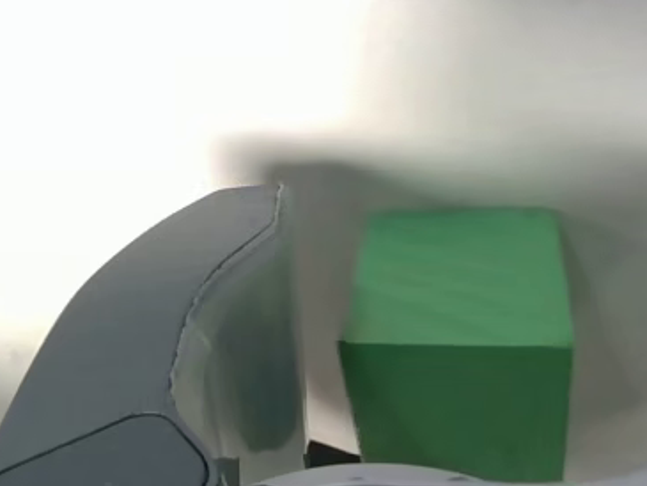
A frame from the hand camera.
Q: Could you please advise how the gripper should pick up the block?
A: Please open the jaws wide enough to clear it, then close them gently on two opposite flat sides.
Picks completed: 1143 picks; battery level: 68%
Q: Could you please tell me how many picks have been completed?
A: So far, 1143 picks have been completed.
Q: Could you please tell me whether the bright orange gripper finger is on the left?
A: It's on the left, but it's grey.
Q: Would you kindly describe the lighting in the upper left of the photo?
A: It is very bright there, with the background washed out to almost pure white.
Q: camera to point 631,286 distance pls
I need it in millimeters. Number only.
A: 152
